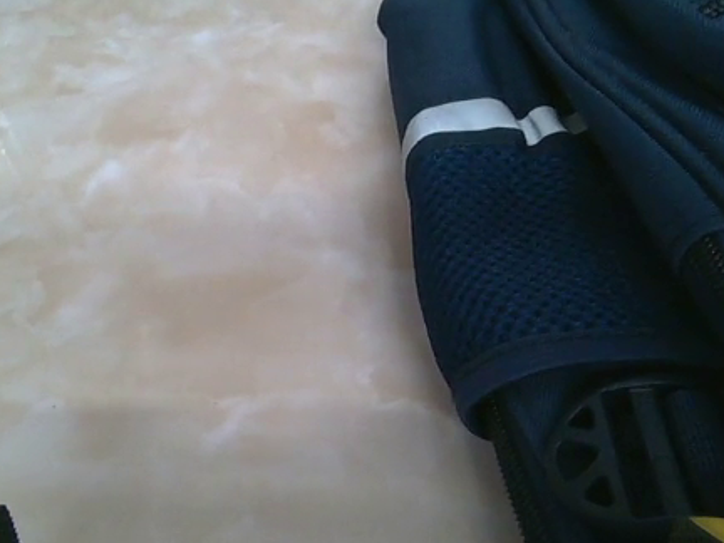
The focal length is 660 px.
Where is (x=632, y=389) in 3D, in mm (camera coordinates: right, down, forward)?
(51, 23, 126)

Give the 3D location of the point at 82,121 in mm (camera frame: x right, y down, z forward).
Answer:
(-103, -55, 242)

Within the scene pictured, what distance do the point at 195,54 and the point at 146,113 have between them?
0.04 metres

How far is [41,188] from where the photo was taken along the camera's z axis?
22.0cm

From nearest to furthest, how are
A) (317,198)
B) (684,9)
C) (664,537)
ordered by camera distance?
(664,537) → (684,9) → (317,198)

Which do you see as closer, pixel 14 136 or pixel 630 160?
pixel 630 160

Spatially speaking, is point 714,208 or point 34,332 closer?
point 714,208

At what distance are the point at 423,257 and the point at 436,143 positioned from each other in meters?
0.03

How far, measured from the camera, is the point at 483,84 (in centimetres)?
18.6

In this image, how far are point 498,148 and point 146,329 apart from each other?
0.351ft

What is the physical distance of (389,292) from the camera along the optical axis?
192 mm

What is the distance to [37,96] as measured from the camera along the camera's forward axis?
25.2 cm

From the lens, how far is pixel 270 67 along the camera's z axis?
0.859 ft

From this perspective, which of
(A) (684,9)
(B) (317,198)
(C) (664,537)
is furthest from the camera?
(B) (317,198)

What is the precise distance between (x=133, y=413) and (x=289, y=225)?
0.247 ft

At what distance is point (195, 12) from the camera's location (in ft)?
0.95

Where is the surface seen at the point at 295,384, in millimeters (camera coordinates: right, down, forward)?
(-18, 30, 173)

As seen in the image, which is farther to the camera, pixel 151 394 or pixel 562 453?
pixel 151 394

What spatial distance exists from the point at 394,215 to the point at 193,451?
96mm

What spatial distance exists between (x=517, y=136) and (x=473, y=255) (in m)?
0.04

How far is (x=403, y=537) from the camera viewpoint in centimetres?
14.8

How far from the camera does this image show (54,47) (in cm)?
27.2

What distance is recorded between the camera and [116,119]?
0.795ft
